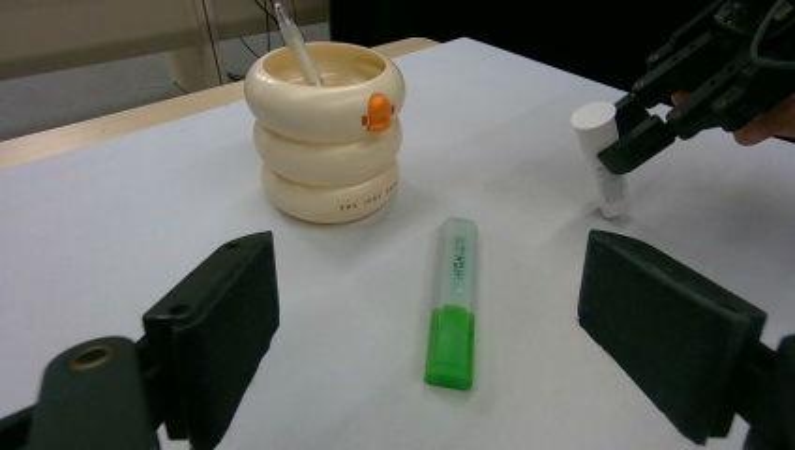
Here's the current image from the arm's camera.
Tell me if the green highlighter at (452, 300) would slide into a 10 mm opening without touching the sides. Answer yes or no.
No
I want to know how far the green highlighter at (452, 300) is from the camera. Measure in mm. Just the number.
232
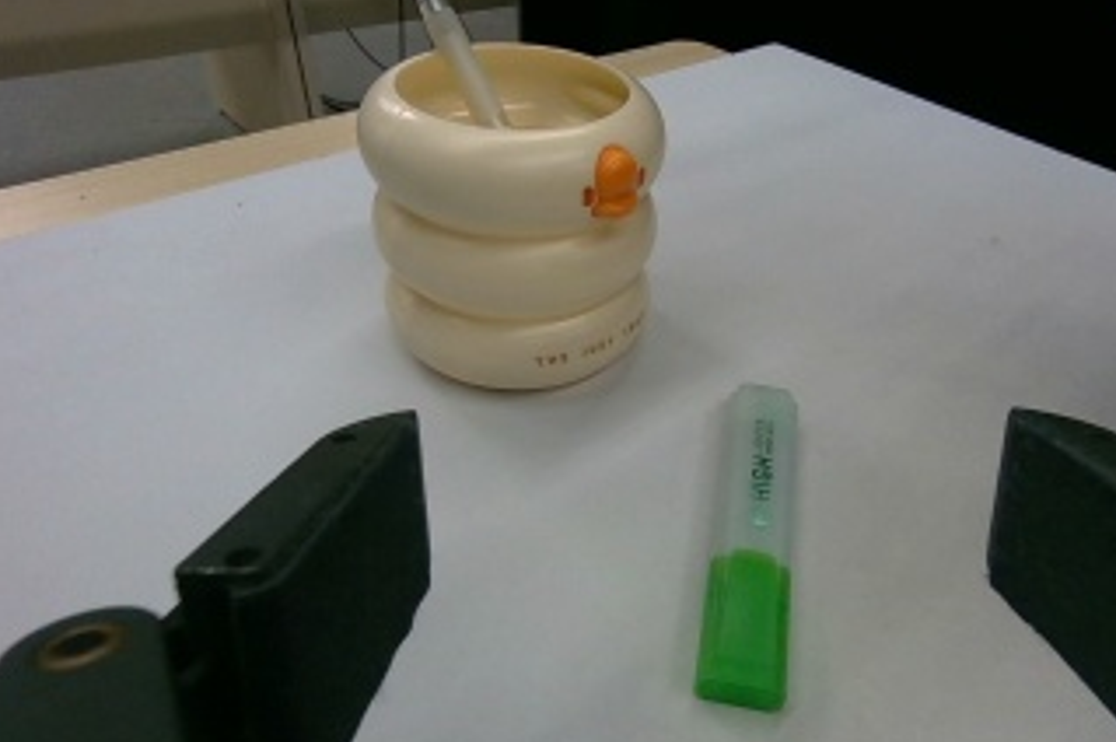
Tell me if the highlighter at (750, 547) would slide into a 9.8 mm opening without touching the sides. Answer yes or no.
No
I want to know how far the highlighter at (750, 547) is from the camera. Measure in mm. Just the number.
227
